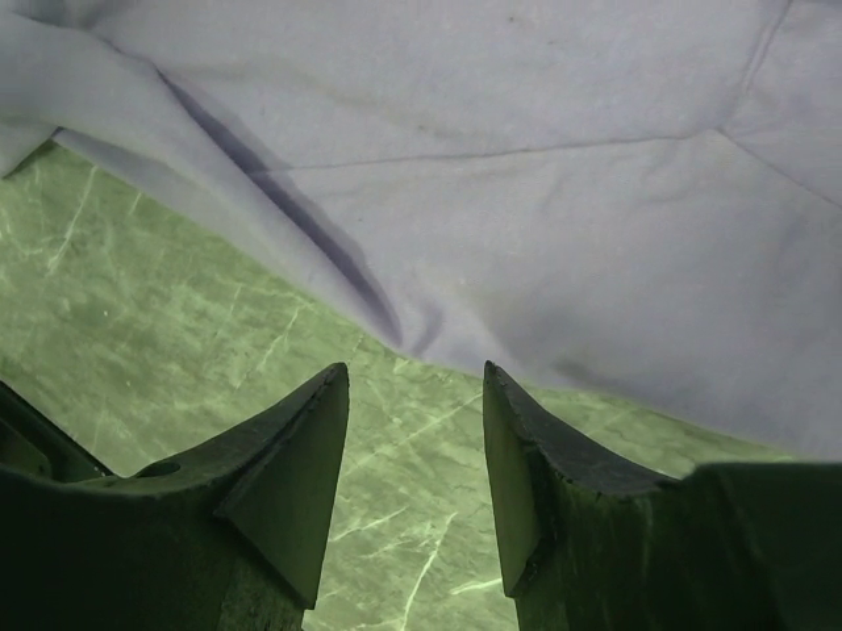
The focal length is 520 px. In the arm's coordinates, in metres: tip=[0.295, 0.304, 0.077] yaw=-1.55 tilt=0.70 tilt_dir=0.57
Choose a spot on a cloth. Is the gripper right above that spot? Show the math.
Cloth: pixel (566, 191)
Where the gripper would land: (482, 319)
Error right in the image ≈ 0.029 m
Error up in the image ≈ 0.049 m
Image right, in the arm's axes = (cos(yaw), sin(yaw)) = (cos(-1.55), sin(-1.55)) = (0.021, -1.000)
Image up, in the arm's axes = (-sin(yaw), cos(yaw)) = (1.000, 0.021)
Move = error right × image right + error up × image up = 0.029 × (0.021, -1.000) + 0.049 × (1.000, 0.021) = (0.050, -0.028) m
Goal = tip + move = (0.295, 0.304) + (0.050, -0.028) = (0.345, 0.276) m
Length of the move = √(0.050² + (-0.028)²) = 0.057 m
Lined up (within 0.02 m)? 0.057 ≥ 0.02, so no
